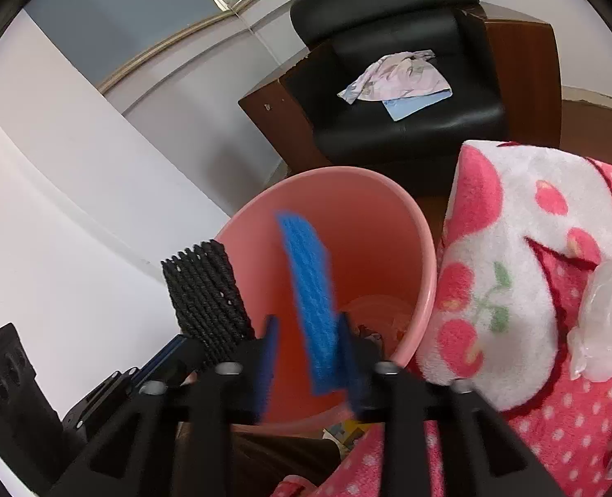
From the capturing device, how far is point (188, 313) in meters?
0.144

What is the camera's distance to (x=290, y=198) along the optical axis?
0.834ft

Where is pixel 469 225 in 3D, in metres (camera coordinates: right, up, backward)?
(0.112, 0.016, -0.147)

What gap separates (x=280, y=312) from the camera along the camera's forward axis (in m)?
0.311

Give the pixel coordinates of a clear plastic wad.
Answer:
(601, 314)

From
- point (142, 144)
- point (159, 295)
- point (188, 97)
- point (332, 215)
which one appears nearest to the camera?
point (332, 215)

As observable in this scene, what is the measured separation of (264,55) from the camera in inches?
43.80

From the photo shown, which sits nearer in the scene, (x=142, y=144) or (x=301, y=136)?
(x=142, y=144)

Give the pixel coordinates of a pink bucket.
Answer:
(427,248)

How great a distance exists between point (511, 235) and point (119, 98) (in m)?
1.098

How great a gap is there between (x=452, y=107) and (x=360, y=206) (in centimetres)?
48.3

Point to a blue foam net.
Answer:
(306, 277)

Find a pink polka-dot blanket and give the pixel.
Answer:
(552, 416)

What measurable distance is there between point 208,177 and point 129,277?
55.5cm

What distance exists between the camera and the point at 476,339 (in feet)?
0.364

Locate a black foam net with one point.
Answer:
(203,289)

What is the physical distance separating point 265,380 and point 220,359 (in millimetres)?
72

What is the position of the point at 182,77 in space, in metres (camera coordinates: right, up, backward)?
(-0.535, 0.747, -0.814)

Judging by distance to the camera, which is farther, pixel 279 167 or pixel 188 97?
pixel 279 167

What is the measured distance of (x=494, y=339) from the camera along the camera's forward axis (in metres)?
0.106

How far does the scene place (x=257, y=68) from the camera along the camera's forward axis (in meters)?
1.102

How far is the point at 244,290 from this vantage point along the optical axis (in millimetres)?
277
